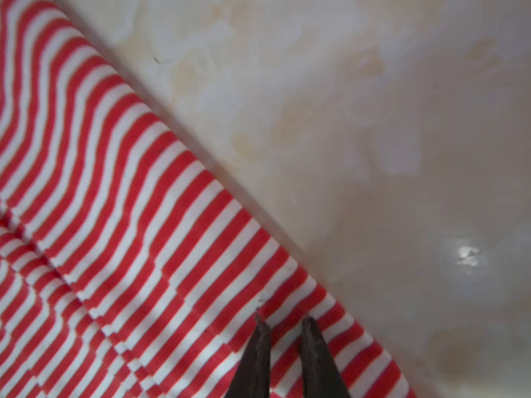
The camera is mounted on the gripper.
In the end effector frame, the vertical misalignment between the approach axis and the striped cloth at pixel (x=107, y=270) is 8 mm up.
Measured along the approach axis, the fingertips are short of the striped cloth by 23 mm.
To bring the tool in line with the striped cloth, nudge it left.
